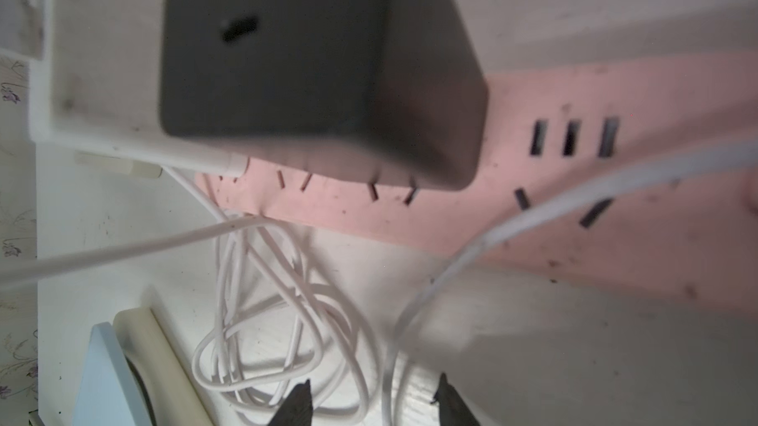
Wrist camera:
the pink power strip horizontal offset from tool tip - right 58 mm
